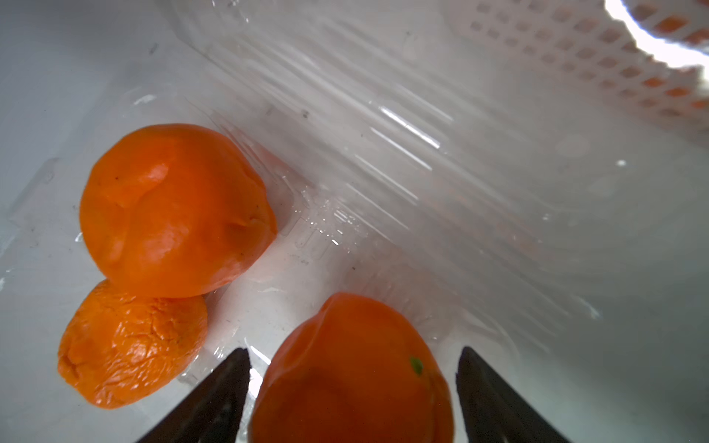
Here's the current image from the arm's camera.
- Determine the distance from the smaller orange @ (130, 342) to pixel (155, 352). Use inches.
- Roughly 0.4 in.
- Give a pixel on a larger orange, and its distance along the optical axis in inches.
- (173, 210), 3.5 in
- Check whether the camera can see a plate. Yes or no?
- No.
